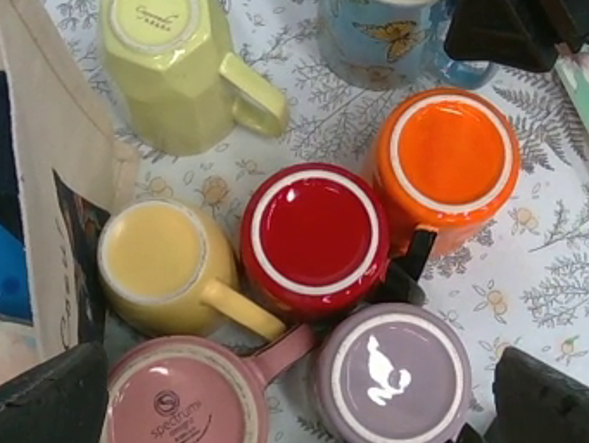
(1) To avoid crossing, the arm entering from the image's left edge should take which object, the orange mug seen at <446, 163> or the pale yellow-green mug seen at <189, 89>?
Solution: the pale yellow-green mug
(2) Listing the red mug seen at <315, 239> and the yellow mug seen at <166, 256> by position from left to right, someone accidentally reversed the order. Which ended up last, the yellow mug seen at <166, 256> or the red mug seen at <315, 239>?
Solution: the yellow mug
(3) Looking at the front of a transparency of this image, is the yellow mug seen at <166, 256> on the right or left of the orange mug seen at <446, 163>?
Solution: left
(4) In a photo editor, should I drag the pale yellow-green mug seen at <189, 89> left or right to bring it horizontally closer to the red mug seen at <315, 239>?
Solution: right
